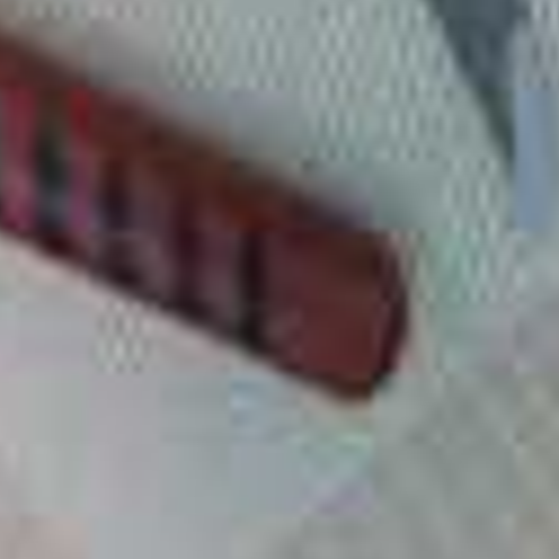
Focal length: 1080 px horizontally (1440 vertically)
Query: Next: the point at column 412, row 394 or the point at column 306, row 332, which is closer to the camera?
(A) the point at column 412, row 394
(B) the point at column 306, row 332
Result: (B)
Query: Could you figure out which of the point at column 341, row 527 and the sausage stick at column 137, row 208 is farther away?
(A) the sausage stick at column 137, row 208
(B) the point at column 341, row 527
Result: (B)
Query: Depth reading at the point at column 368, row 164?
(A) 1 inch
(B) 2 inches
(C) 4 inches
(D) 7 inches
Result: (D)
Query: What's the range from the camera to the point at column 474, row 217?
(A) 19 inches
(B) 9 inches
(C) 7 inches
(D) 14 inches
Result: (C)
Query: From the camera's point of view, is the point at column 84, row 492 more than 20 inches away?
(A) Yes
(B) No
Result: (B)
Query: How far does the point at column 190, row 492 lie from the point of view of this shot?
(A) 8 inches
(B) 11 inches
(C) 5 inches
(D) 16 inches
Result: (A)
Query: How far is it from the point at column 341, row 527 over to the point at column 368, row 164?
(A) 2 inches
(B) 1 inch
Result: (A)
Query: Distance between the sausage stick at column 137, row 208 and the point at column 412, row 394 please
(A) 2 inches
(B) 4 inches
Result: (A)
